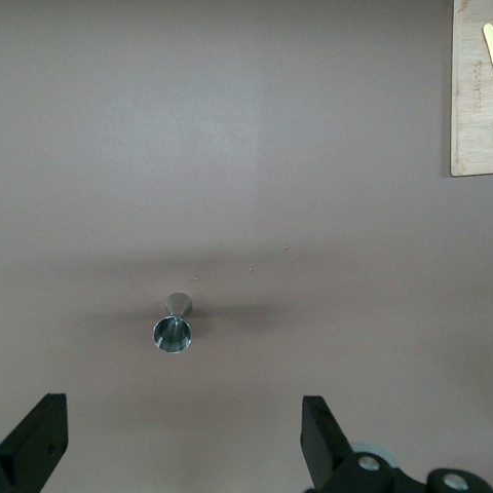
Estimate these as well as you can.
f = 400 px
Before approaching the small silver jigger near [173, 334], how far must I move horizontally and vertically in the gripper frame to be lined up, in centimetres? The sideways and vertical offset from the gripper's axis to the small silver jigger near [173, 334] is 4.0 centimetres to the left and 7.4 centimetres down.
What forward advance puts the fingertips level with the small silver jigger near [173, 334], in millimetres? The forward offset of the small silver jigger near [173, 334] from the gripper's fingertips along the tool axis is 339 millimetres.
